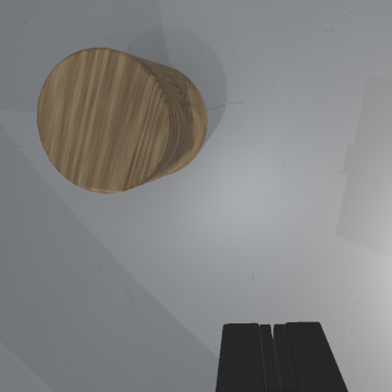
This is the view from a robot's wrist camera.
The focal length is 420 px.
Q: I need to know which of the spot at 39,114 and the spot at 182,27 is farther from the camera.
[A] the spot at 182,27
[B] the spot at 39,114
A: [A]
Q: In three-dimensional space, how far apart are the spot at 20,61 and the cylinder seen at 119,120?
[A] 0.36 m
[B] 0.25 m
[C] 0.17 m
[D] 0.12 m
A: [D]
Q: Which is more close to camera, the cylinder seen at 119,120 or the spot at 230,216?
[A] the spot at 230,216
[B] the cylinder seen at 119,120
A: [B]
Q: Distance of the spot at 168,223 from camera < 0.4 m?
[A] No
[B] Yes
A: [B]
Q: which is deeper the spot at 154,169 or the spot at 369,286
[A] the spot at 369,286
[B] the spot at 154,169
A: [A]
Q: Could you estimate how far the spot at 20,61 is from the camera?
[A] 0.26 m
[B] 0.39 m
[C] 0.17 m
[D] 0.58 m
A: [A]
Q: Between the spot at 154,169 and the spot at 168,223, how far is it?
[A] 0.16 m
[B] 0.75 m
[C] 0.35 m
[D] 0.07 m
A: [D]
